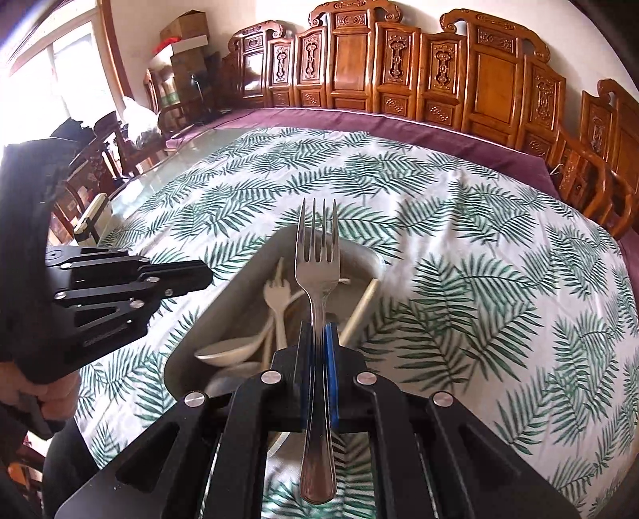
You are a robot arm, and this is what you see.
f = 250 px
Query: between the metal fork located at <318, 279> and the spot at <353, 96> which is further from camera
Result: The spot at <353, 96>
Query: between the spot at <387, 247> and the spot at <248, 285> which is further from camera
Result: The spot at <387, 247>
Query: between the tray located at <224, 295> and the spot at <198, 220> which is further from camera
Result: The spot at <198, 220>
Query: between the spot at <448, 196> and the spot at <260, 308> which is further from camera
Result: The spot at <448, 196>
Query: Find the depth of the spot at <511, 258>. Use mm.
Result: 260 mm
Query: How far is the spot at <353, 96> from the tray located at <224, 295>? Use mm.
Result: 1226 mm
